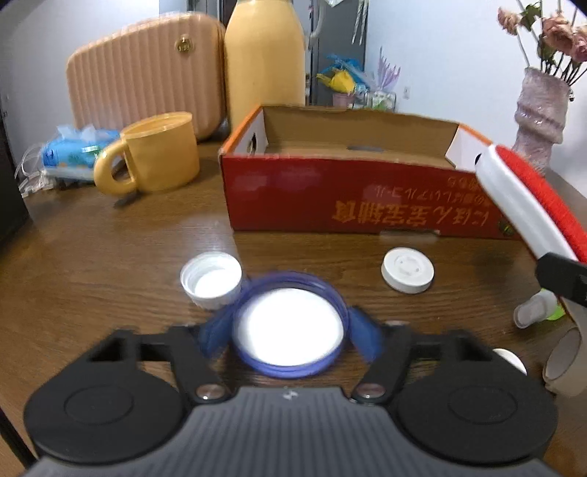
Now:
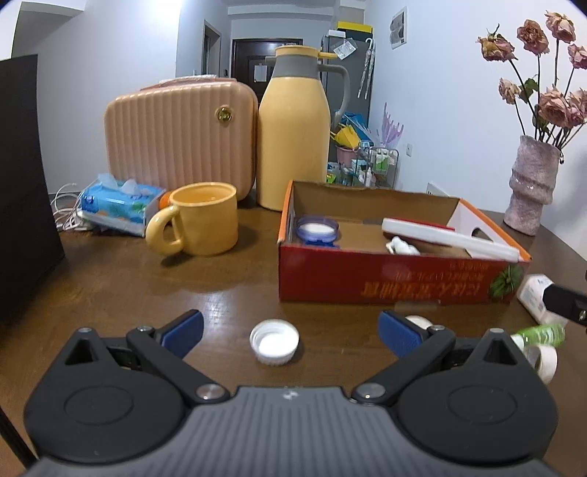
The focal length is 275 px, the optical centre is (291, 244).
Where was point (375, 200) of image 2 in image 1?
[360, 123]
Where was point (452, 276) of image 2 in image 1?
[452, 197]
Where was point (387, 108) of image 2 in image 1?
[383, 52]
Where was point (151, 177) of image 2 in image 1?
[115, 122]
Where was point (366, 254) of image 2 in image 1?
[332, 161]
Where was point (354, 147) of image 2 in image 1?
[350, 91]
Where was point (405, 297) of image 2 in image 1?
[392, 223]
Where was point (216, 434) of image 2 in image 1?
on the gripper
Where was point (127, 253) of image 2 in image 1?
[85, 201]
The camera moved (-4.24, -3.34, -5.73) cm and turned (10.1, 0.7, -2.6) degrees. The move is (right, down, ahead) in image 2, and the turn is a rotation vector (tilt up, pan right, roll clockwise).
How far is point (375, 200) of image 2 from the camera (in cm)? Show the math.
Same point in image 1: (360, 123)
Lens distortion: too large to triangulate
Depth ≈ 46.8 cm
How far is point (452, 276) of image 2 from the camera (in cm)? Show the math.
Same point in image 1: (452, 197)
Lens distortion: too large to triangulate
Depth ≈ 26.8 cm
